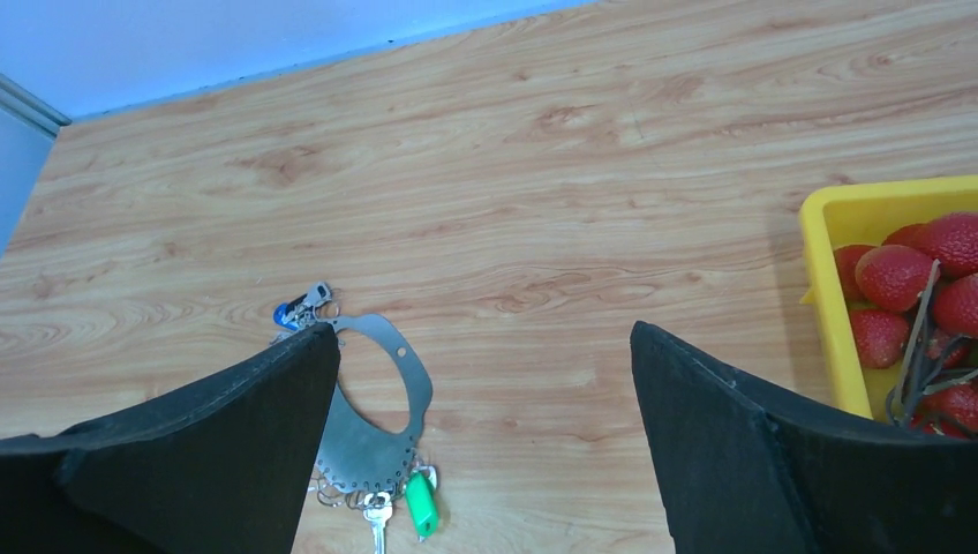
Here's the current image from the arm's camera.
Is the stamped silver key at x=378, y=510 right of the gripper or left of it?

left

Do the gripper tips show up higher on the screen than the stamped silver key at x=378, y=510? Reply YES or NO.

YES

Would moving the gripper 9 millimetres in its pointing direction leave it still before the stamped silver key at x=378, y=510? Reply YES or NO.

YES

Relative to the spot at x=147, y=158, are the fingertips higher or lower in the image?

lower

